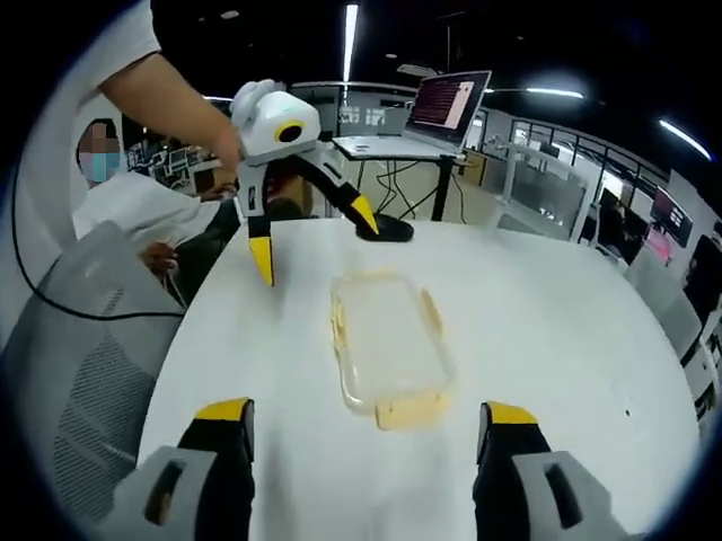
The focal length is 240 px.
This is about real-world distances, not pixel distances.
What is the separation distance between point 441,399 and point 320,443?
110 millimetres

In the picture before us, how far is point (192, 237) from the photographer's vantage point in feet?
1.90

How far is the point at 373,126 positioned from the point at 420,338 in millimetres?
5077

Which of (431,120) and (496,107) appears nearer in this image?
(431,120)

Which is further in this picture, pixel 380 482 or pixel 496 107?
pixel 496 107

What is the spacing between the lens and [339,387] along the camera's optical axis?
0.20 metres

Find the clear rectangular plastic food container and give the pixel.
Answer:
(386,344)

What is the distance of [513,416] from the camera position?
78mm

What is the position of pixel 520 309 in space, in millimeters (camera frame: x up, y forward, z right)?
(-30, 281, 223)

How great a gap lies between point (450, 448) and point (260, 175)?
305mm

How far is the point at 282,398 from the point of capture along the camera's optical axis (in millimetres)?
183

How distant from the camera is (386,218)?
40.1cm

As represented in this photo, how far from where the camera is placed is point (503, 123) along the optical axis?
11.802 feet

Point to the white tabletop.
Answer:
(587,338)

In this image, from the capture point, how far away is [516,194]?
2.956ft

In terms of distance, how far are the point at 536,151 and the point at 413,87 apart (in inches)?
177.84

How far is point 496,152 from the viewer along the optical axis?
368.3cm

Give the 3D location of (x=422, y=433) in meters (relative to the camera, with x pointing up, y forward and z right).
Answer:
(-0.119, 0.164, 0.049)

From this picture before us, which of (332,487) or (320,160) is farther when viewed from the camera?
(320,160)
